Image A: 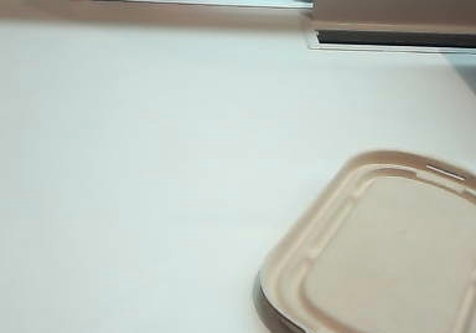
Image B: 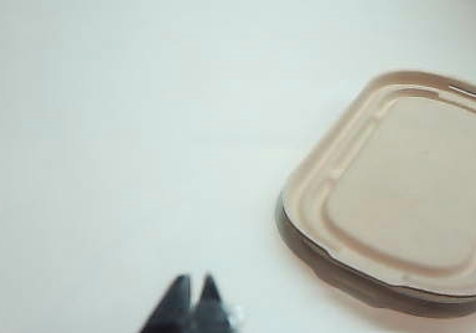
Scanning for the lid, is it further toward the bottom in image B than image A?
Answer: No
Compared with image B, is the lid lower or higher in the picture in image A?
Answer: Lower
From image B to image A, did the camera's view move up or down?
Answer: Up
